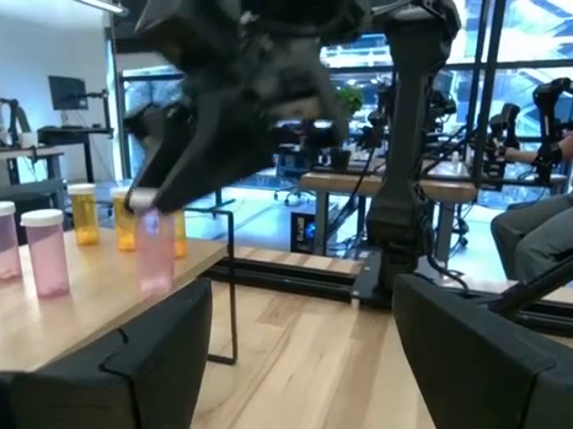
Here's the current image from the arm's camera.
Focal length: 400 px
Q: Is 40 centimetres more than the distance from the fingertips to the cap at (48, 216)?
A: Yes
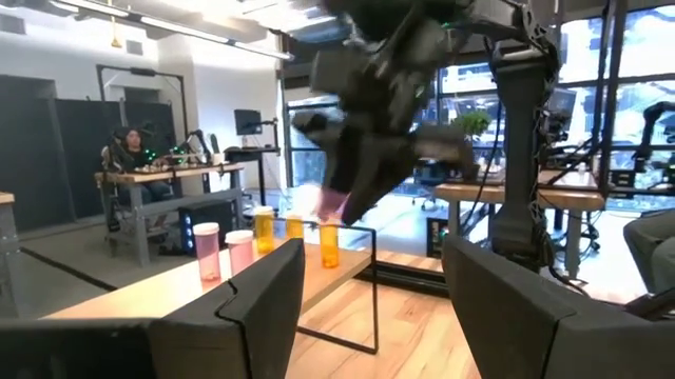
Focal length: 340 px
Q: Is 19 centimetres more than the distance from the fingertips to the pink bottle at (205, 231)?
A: No
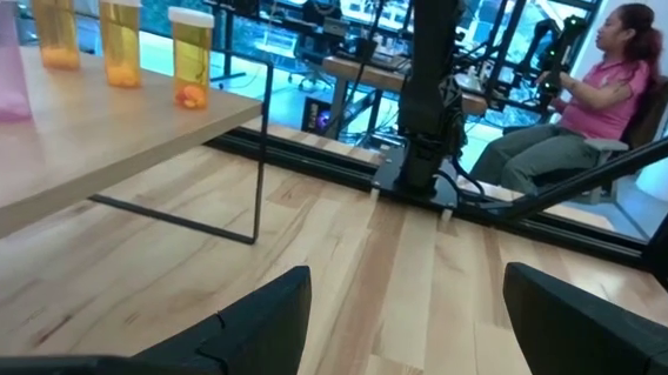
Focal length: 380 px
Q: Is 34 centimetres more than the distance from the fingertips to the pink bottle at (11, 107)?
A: Yes
